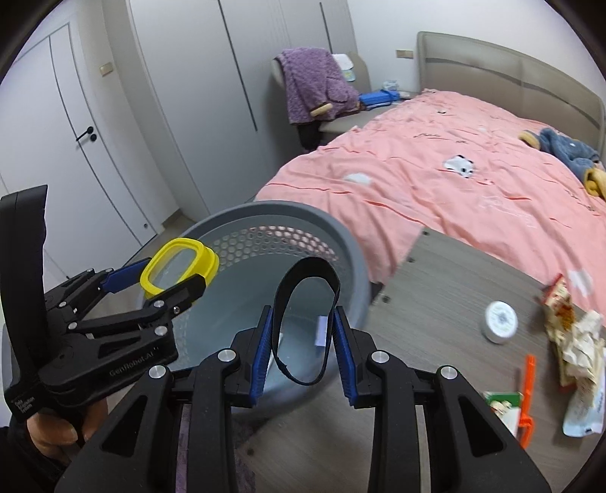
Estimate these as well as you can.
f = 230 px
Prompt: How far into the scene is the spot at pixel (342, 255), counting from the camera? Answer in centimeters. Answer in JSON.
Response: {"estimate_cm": 24}

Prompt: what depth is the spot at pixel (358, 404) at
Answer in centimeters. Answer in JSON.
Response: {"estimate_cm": 6}

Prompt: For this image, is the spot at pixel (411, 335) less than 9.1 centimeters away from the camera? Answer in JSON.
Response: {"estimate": false}

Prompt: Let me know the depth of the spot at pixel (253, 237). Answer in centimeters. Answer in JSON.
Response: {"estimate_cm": 34}

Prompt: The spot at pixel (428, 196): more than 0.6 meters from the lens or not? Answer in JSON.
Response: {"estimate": false}

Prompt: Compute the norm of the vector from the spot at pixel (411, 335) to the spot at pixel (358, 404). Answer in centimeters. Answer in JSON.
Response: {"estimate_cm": 14}

